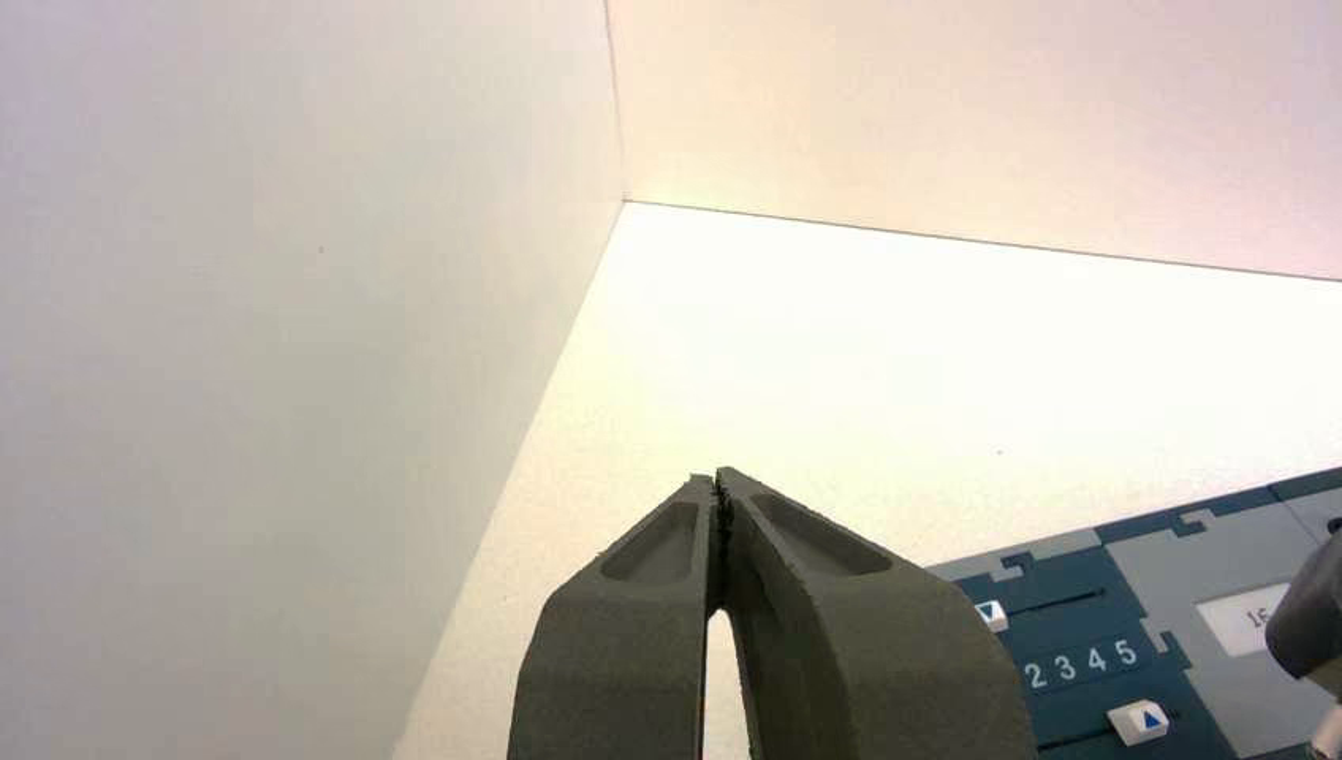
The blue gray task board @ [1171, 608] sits 328 mm from the camera.
